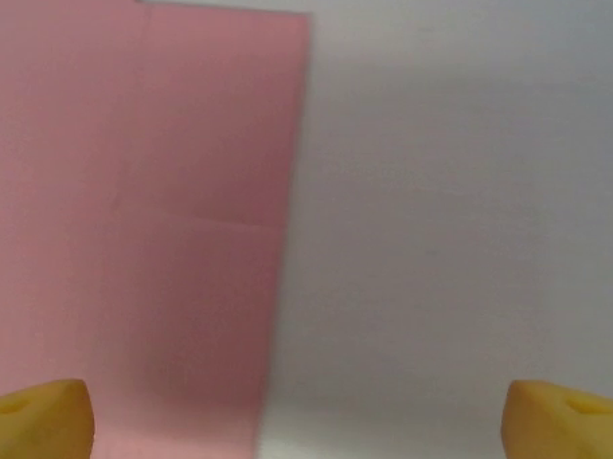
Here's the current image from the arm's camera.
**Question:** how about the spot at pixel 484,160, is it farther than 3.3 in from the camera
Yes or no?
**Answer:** Yes.

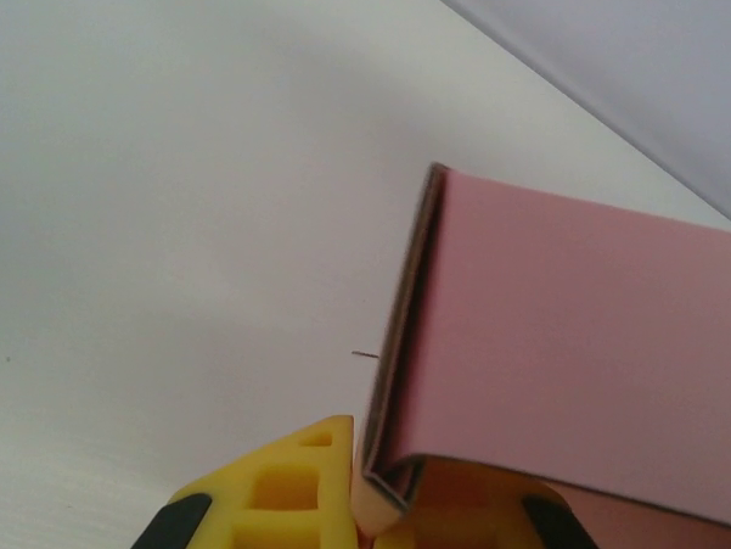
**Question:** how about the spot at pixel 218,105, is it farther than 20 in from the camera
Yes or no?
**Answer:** No.

